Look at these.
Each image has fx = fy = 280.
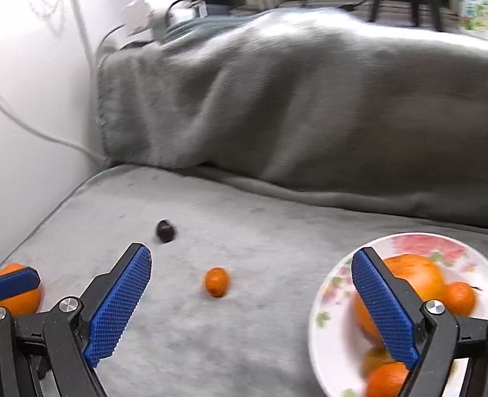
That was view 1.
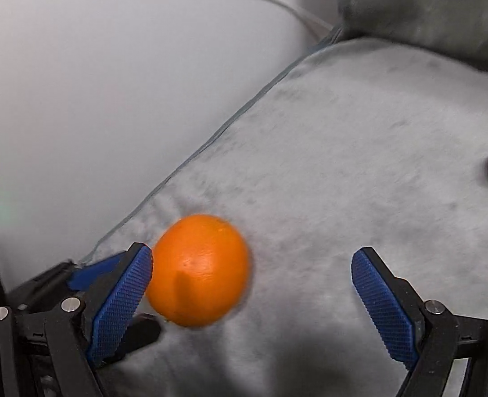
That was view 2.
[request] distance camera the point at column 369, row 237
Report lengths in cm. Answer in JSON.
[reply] {"answer_cm": 16.1}
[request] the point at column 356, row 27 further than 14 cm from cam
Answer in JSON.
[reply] {"answer": true}
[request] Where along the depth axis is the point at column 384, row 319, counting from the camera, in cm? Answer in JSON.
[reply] {"answer_cm": 8.0}
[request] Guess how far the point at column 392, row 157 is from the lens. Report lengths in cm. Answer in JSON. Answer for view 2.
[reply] {"answer_cm": 18.1}
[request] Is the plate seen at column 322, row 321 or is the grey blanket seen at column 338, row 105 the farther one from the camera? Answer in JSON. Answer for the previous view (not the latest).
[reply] {"answer": "grey blanket"}
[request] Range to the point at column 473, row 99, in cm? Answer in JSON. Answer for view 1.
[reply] {"answer_cm": 16.9}
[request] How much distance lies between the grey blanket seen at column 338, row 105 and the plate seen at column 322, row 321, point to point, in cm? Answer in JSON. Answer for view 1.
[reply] {"answer_cm": 18.9}
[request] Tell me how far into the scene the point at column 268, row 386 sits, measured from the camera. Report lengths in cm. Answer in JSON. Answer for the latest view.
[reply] {"answer_cm": 13.6}
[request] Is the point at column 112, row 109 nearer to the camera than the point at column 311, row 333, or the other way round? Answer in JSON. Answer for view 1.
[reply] {"answer": "point at column 311, row 333"}
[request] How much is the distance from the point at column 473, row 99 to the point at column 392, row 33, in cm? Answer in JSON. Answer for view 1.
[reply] {"answer_cm": 9.6}
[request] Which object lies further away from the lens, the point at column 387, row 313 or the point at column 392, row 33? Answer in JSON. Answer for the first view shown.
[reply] {"answer": "point at column 392, row 33"}
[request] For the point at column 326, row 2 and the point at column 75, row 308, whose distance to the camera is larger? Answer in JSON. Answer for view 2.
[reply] {"answer": "point at column 326, row 2"}
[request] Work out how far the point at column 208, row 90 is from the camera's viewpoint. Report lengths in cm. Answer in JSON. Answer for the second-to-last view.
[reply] {"answer_cm": 29.9}
